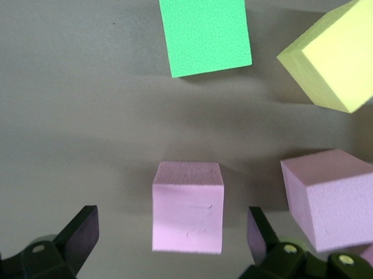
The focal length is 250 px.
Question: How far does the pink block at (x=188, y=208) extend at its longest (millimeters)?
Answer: 82 millimeters

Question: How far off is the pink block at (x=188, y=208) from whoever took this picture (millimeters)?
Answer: 210 millimeters

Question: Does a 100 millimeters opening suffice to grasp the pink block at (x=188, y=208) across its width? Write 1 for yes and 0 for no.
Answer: 1

